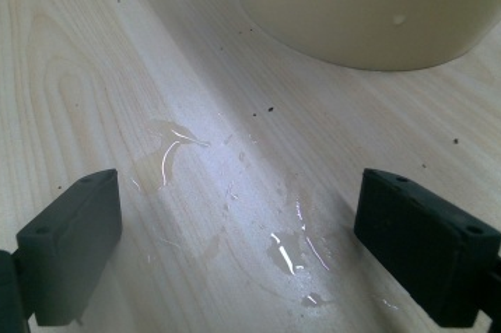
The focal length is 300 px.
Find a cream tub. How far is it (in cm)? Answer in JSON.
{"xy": [368, 34], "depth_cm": 12.3}
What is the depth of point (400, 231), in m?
0.073
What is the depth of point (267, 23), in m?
0.148
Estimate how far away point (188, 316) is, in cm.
8.9
